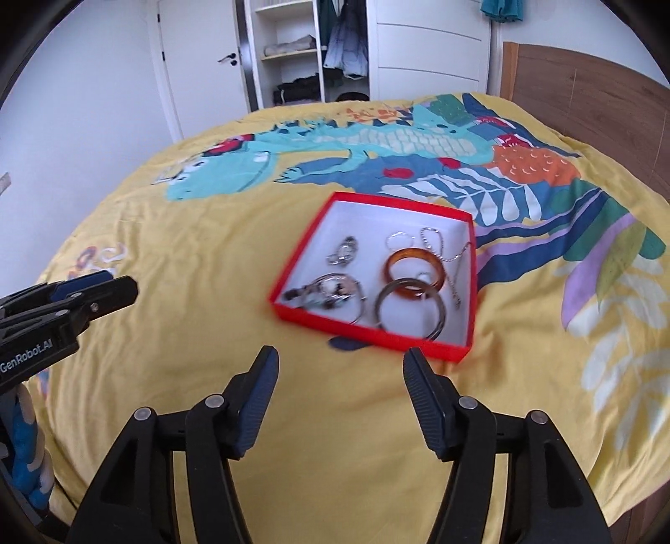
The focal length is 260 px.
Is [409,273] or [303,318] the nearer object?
[303,318]

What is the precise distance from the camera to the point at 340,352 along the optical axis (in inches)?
9.58

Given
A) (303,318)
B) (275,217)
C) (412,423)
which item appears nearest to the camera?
(412,423)

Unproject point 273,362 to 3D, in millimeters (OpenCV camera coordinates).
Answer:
(-29, 33, 106)

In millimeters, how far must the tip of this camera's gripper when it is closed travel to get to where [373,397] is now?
109

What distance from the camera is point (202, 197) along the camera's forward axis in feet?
1.580

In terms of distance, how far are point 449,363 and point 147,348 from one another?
35.5cm

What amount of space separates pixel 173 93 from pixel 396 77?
192.3 centimetres

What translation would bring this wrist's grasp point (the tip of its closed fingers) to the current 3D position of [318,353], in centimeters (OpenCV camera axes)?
(-2.3, 3.0, 11.5)

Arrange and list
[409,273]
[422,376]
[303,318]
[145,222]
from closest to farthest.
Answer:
[422,376], [303,318], [409,273], [145,222]

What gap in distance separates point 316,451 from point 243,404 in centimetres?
15.0

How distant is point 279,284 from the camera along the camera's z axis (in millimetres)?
273

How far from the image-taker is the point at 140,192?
58.5 cm

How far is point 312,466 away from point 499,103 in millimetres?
1127

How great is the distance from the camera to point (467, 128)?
644 millimetres

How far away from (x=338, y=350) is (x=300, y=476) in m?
0.125

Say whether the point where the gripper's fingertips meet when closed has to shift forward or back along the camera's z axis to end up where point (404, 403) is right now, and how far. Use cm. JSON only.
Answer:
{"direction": "forward", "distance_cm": 7.8}

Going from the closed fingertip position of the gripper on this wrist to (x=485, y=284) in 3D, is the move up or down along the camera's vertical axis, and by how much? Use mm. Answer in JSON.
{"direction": "up", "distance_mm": 38}

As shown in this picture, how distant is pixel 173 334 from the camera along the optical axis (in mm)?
269

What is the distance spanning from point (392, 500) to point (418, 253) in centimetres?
27.7

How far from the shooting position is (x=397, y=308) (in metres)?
0.277

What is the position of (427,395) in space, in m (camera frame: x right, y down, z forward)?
(0.030, 0.038, 0.081)

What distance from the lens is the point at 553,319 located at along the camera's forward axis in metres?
0.226

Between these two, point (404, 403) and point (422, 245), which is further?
point (422, 245)

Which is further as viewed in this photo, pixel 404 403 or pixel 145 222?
pixel 145 222

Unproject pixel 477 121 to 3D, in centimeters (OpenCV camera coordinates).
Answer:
(44.9, -54.2, 63.7)

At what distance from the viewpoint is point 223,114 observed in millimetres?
1612
